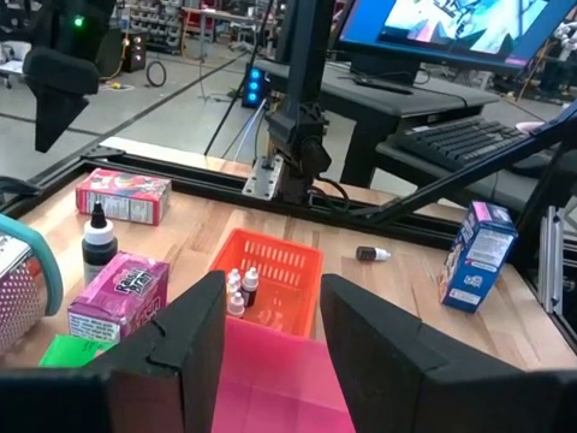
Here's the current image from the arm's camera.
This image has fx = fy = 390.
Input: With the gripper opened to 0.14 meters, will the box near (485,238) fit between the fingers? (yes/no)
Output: yes
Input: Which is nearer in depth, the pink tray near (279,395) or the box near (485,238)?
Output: the pink tray
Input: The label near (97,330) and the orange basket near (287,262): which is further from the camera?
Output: the orange basket
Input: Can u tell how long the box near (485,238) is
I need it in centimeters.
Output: 13.4 centimeters
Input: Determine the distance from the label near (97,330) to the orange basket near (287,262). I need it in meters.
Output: 0.276 meters
